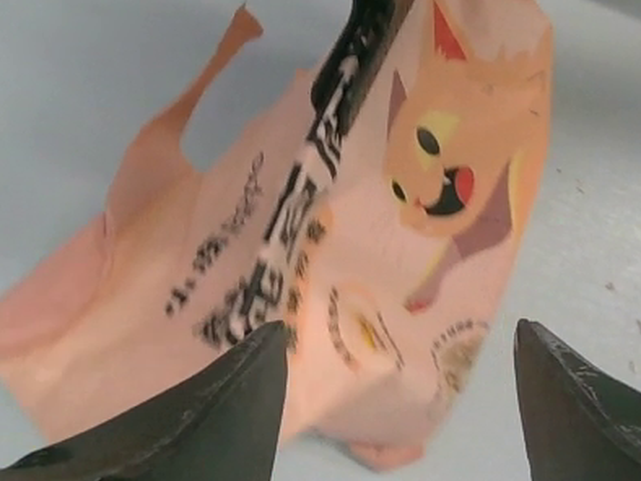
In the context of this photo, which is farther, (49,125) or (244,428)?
(49,125)

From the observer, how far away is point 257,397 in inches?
4.89

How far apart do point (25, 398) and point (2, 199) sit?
21.2cm

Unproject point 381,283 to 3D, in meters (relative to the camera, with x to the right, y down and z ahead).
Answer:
(0.024, 0.016, 0.238)

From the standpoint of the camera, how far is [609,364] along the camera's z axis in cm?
32.7

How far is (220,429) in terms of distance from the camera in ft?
0.330

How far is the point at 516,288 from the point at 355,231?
0.153 m

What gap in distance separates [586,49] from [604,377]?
311mm

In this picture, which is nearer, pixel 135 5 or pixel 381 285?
pixel 381 285

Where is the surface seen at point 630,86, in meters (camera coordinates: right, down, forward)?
(0.181, -0.090, 0.352)

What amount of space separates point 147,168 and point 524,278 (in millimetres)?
203

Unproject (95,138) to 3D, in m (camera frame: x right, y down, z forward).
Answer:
(-0.130, -0.059, 0.393)

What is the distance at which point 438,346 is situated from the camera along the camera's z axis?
0.874 feet

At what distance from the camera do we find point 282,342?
150 mm

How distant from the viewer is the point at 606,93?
1.159 feet

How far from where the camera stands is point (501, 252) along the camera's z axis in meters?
0.277

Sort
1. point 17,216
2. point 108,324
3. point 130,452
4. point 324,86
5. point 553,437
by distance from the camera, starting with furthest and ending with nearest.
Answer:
1. point 17,216
2. point 108,324
3. point 324,86
4. point 553,437
5. point 130,452

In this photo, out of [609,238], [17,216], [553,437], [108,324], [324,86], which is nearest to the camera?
[553,437]

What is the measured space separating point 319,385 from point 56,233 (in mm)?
239

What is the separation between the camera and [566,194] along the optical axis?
0.346 metres

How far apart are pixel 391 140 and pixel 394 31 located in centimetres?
4.3

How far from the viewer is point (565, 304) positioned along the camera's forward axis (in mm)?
336

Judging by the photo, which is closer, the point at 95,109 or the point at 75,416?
the point at 75,416
